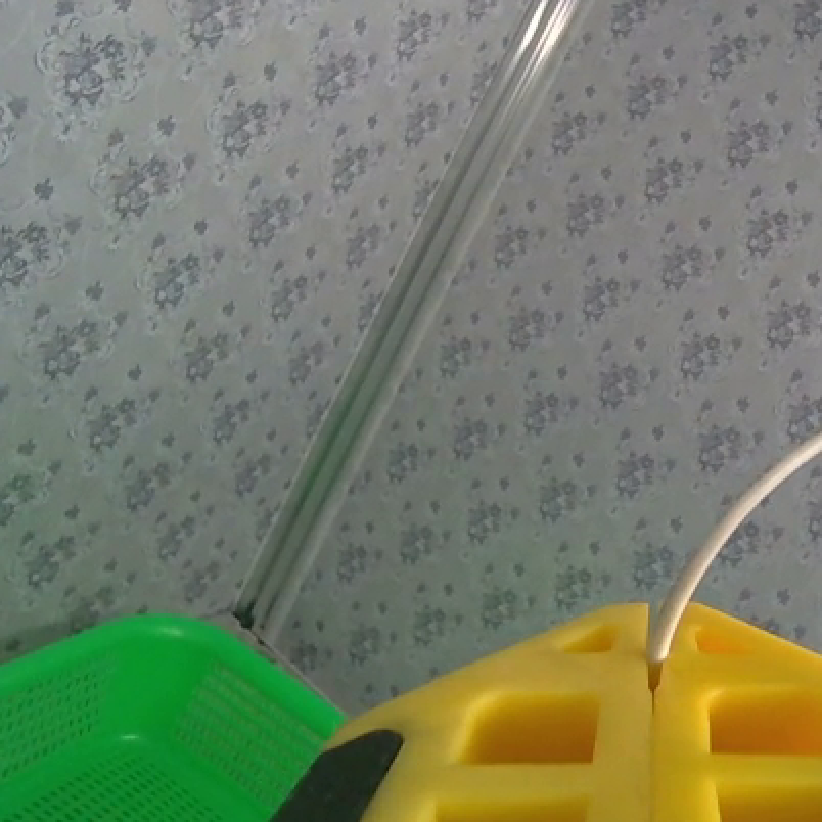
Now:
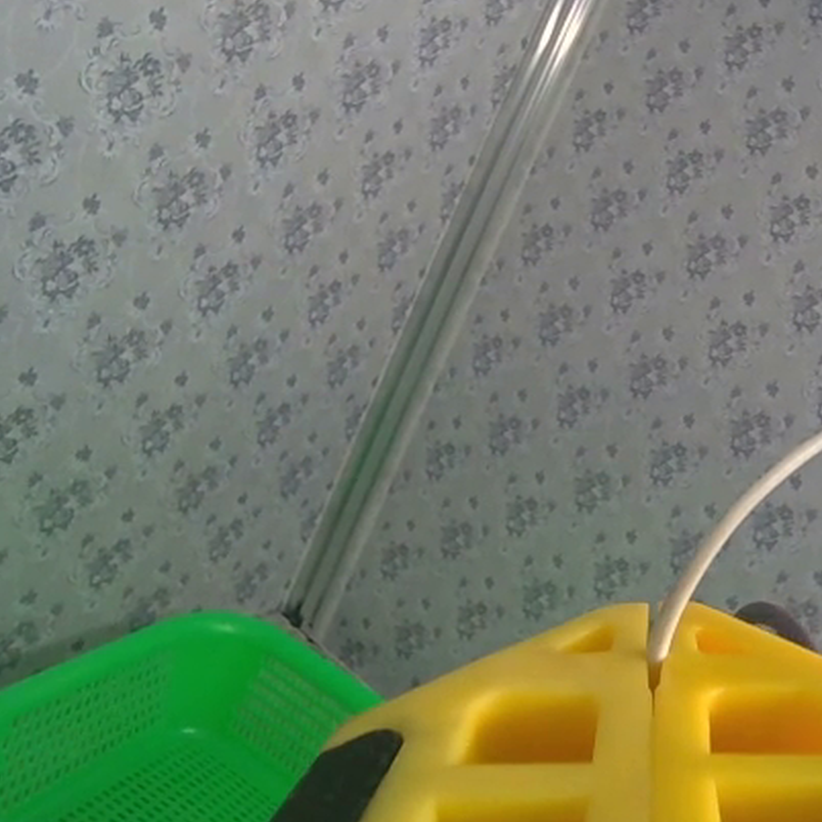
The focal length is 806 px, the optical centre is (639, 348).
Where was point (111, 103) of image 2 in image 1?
[68, 85]
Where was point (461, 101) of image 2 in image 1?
[438, 97]
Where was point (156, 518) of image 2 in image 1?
[102, 515]
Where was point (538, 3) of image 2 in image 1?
[522, 1]
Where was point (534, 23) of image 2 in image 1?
[517, 22]
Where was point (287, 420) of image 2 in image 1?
[245, 417]
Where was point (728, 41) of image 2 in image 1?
[713, 51]
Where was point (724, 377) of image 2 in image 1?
[695, 390]
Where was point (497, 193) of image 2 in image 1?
[472, 192]
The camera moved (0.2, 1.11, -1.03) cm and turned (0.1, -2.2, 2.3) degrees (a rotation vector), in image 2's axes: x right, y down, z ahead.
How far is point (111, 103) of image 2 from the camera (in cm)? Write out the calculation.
Match in image 1: (68, 85)
Lens distortion: too large to triangulate
Estimated depth ~ 51.1 cm
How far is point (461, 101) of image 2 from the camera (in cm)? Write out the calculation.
Match in image 1: (438, 97)
Lens distortion: small
With the camera's turn undone = (438, 97) rotated by (-0.1, 2.2, -2.3) degrees = (461, 108)
Parallax in y = 108 - 101 = 7 px, too small to triangulate
Estimated depth ~ 77.7 cm
